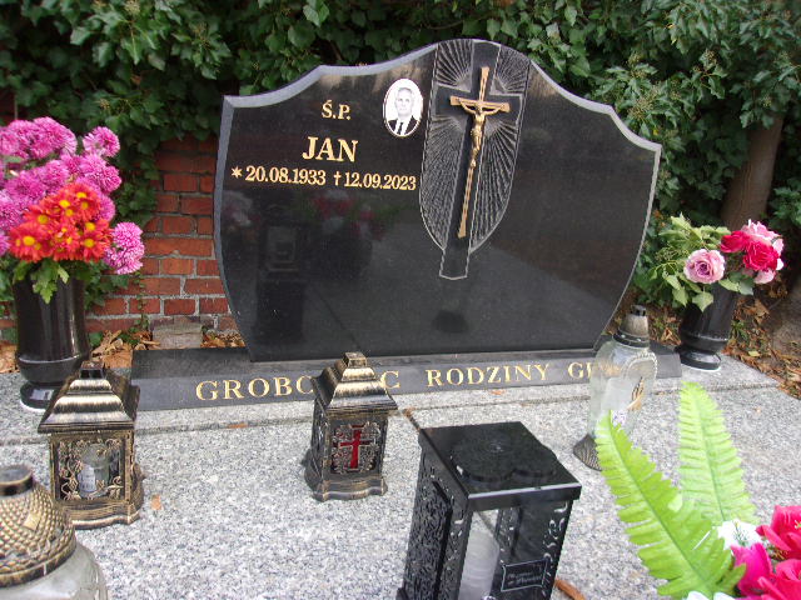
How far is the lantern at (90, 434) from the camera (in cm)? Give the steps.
Edges: (85, 361), (93, 528)
Actual size ≈ 26.5 cm
Size in pixels = √((93 - 85)² + (528 - 361)²) = 167 px
Focal length ≈ 620 px
Depth = focal length × actual size / size in pixels = 620 × 26.5 / 167 = 98.4 cm
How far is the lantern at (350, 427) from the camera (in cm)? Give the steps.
Edges: (360, 352), (342, 499)
Actual size ≈ 26.7 cm
Size in pixels = √((360 - 342)² + (499 - 352)²) = 148 px
Depth = focal length × actual size / size in pixels = 620 × 26.7 / 148 = 111.9 cm
